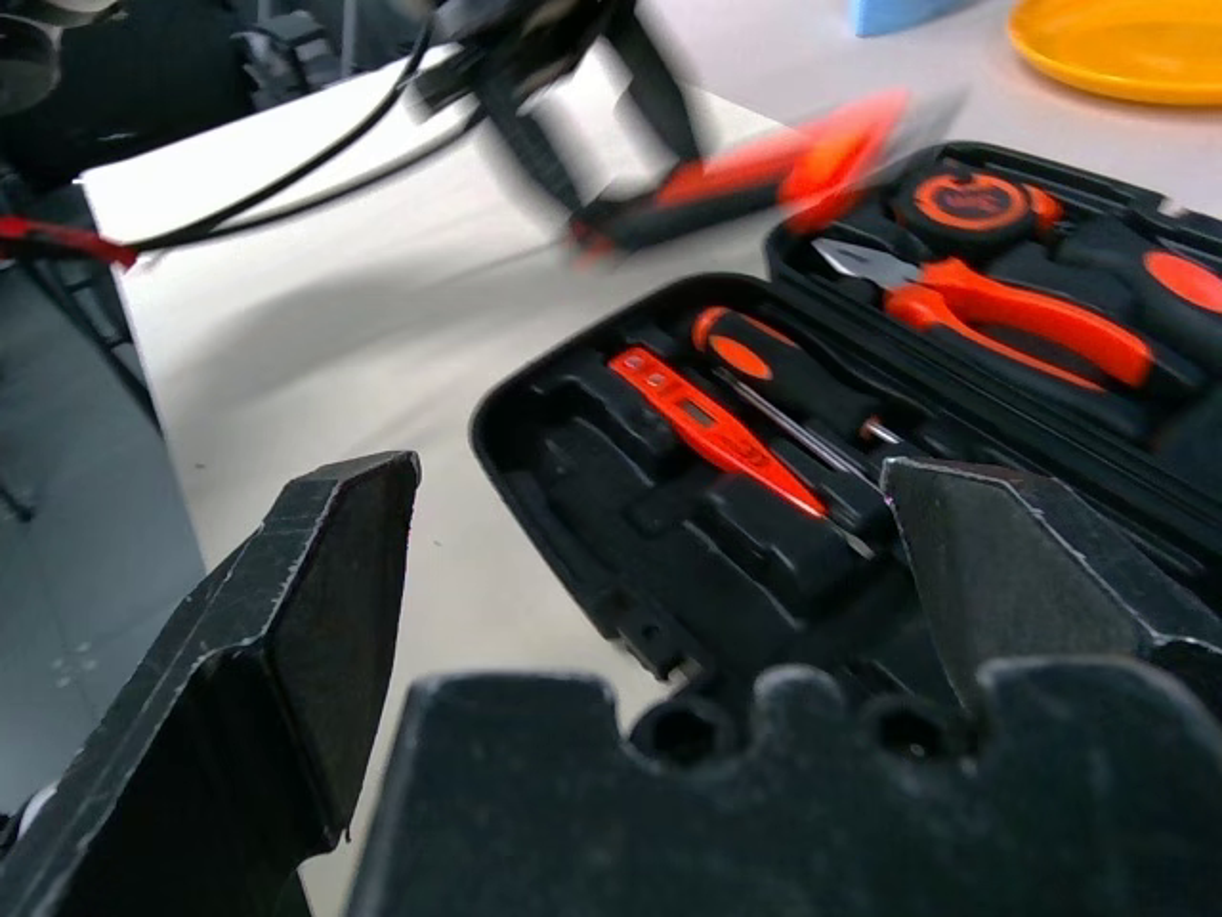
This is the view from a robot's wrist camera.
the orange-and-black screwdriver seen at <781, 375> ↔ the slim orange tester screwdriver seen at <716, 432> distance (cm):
3.5
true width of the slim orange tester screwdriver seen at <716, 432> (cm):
1.8
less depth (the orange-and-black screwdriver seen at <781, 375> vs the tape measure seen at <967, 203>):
orange-and-black screwdriver
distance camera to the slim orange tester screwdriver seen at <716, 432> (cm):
25.5
